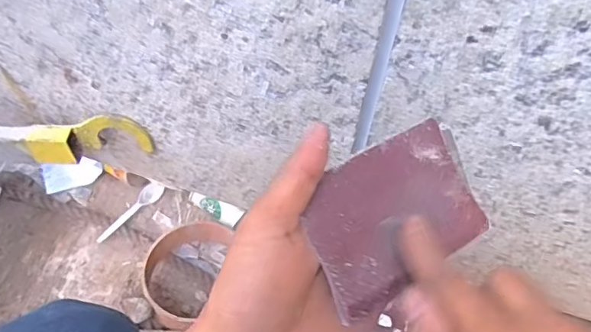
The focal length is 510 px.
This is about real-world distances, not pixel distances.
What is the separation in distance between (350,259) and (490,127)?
0.806 feet

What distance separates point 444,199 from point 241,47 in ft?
0.808

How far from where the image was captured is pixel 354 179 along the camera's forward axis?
283 mm

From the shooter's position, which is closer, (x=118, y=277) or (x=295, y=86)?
(x=295, y=86)

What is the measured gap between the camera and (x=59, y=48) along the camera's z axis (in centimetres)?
57.0

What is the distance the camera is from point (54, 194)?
90.1 centimetres

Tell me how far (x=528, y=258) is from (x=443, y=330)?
17.55 inches

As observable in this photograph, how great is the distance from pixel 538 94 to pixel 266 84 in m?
0.243

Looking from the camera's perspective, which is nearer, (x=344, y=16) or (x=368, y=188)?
(x=368, y=188)

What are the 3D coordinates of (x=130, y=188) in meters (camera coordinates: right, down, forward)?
(-0.291, 0.040, 0.907)

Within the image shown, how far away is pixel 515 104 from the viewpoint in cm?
41.5

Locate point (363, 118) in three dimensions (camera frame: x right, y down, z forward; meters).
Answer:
(0.066, -0.046, 0.494)

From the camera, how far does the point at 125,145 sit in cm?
72.8

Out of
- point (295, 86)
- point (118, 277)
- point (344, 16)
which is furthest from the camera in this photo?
point (118, 277)

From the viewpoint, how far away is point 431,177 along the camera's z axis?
0.309m

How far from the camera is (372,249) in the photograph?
27.4cm

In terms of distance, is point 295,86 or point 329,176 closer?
point 329,176

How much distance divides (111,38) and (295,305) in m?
0.388

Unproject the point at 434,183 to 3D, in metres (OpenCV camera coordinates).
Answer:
(0.084, 0.011, 0.309)

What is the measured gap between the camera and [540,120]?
1.378ft

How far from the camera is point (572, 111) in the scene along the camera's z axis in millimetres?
400

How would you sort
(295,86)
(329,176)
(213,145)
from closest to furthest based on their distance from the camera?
(329,176), (295,86), (213,145)

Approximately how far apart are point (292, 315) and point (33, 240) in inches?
29.58
